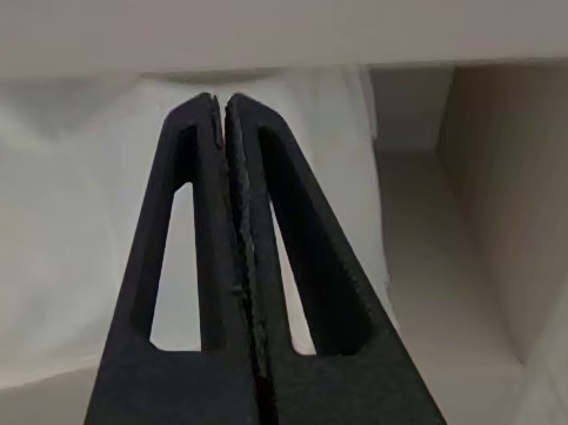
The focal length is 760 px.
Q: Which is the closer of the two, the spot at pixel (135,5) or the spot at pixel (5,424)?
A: The spot at pixel (135,5) is the nearer one.
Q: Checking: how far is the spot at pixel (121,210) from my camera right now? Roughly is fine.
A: The spot at pixel (121,210) sits about 70 cm away.
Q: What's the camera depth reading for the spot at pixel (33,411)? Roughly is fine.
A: Approximately 81 cm.
